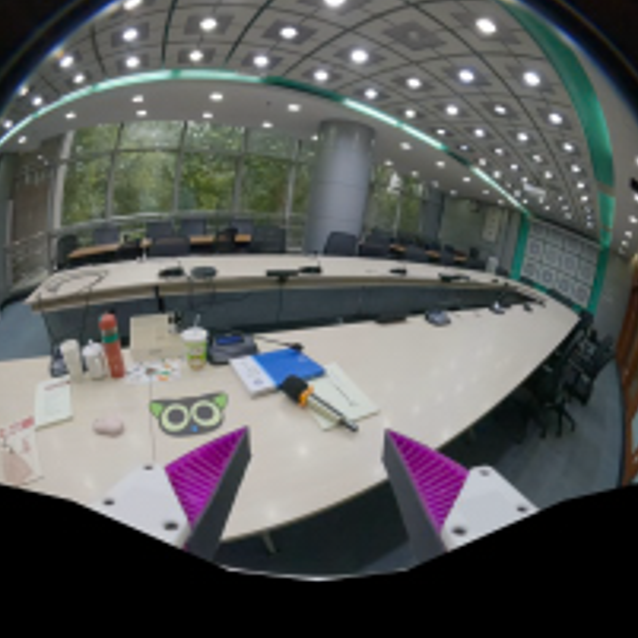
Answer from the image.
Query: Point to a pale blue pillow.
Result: not found
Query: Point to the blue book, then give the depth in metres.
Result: (274, 369), 0.95 m
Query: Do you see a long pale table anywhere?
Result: yes
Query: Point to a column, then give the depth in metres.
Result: (344, 192), 4.18 m
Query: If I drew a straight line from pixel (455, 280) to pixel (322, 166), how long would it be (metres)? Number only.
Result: 2.79
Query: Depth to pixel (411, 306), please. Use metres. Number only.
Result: 3.65
